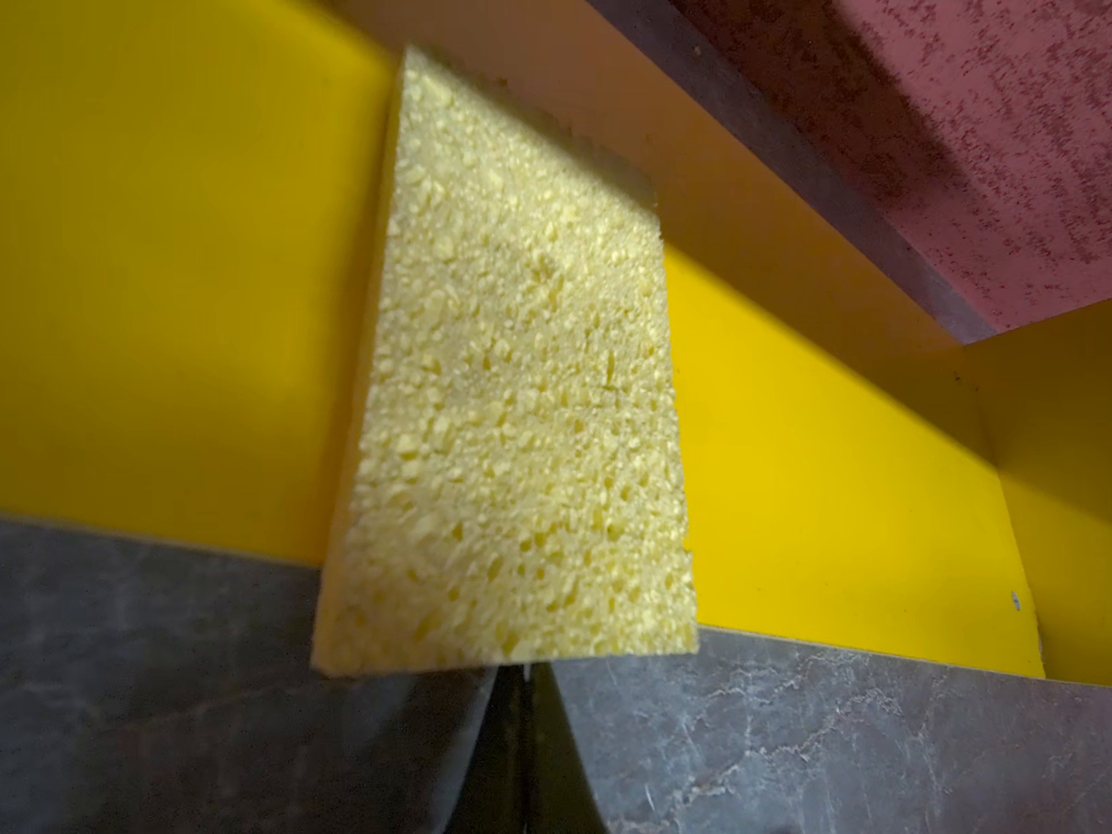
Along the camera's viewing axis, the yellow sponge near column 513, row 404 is 9.1 cm out.
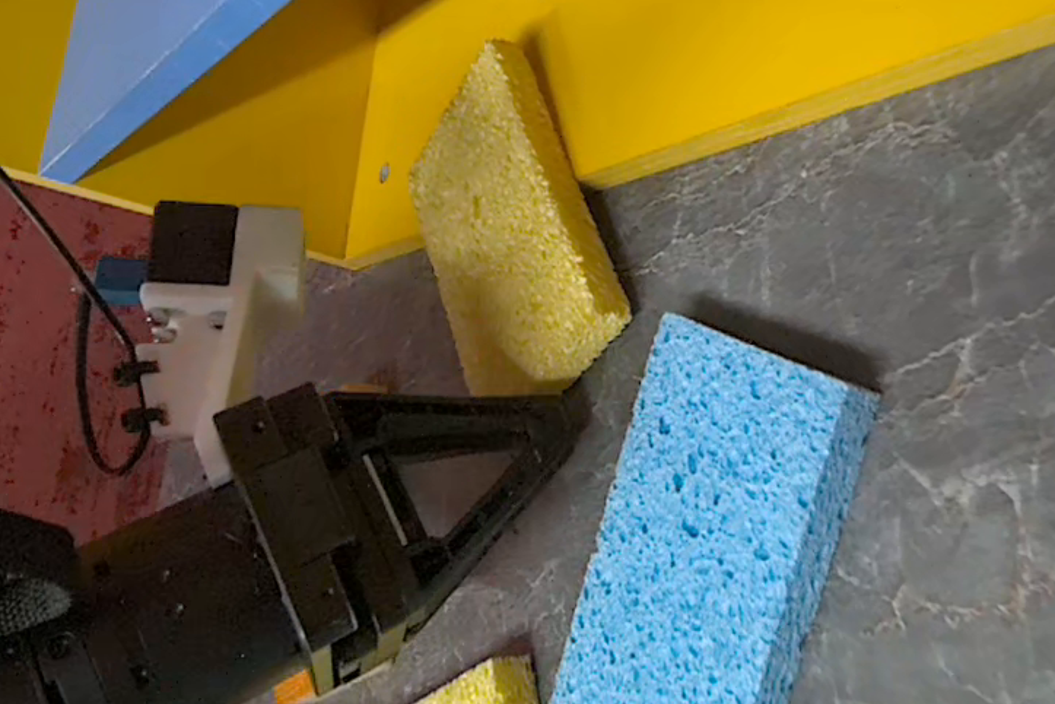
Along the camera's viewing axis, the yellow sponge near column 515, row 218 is 35.2 cm out.
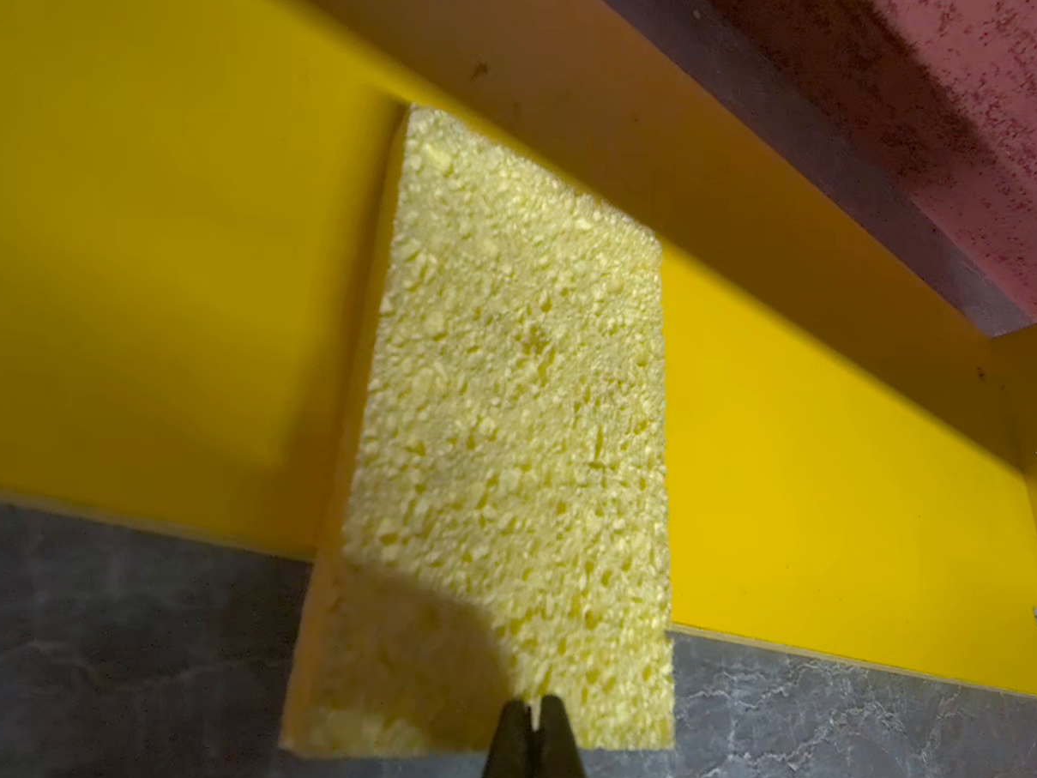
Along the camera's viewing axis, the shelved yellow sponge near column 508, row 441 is 11.8 cm out.
